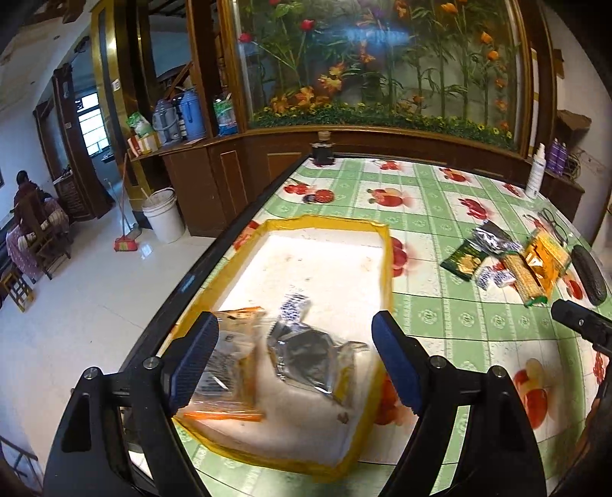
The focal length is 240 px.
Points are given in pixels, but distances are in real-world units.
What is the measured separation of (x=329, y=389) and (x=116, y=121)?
231.3 cm

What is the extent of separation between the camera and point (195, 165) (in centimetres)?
138.6

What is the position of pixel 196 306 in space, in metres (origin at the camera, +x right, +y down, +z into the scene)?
(-0.106, 0.060, 0.235)

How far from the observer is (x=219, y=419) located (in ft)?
0.53

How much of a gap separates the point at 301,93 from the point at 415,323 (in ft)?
4.39

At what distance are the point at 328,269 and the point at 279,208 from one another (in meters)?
0.19

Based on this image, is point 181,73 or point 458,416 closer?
point 458,416

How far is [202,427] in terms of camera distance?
0.499 feet

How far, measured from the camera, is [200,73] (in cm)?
110.1

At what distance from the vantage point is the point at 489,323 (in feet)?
0.66

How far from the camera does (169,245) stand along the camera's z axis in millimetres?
1777

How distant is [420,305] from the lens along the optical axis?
24.4 centimetres

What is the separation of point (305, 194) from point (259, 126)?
1.09m

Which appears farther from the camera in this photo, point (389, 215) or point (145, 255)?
point (145, 255)

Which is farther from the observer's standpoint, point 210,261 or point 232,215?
point 232,215

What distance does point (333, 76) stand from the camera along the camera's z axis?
101.5 cm

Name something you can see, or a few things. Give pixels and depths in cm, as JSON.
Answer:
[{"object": "yellow-rimmed tray", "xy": [384, 260], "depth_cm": 26.2}, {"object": "flower cabinet", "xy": [383, 57], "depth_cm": 88.5}]

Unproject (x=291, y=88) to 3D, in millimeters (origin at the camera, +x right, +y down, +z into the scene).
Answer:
(-17, -947, 1142)
